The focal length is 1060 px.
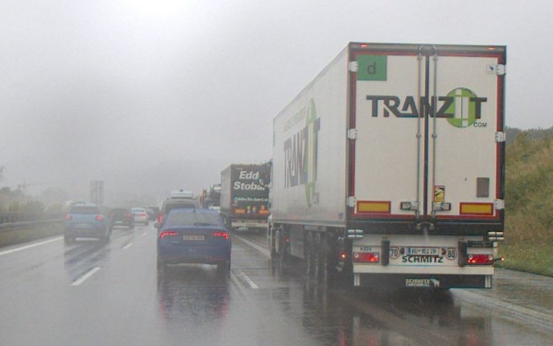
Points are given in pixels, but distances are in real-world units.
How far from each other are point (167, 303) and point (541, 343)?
966 cm

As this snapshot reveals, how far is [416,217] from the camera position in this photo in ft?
56.4

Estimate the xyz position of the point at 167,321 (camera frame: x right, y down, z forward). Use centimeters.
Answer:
(-248, 320, 2376)

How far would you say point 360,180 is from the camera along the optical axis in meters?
17.1

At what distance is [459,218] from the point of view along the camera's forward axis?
17.2 meters

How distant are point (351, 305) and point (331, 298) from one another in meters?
0.35

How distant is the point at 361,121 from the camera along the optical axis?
17.2 metres

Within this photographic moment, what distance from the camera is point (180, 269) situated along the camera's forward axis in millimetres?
23892

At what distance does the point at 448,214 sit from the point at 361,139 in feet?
5.95

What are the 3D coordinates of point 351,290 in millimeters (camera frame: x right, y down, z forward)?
(1204, 1801, 17059)

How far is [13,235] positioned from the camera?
41.2 meters

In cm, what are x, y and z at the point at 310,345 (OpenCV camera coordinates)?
(54, 263, 1689)

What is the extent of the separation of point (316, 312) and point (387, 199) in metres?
2.08

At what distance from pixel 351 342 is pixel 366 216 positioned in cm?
195

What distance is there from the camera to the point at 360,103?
56.4ft

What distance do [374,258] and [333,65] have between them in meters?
3.95

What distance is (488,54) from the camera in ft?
57.0

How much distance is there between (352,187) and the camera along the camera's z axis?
17.2m
